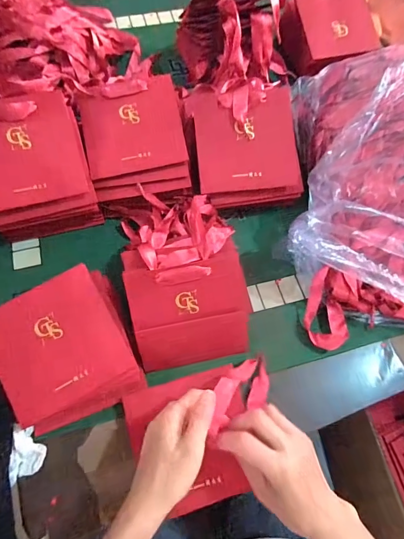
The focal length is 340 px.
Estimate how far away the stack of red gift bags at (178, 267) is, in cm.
44.8
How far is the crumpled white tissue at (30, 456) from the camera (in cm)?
39.7
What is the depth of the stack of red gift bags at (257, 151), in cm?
49.4
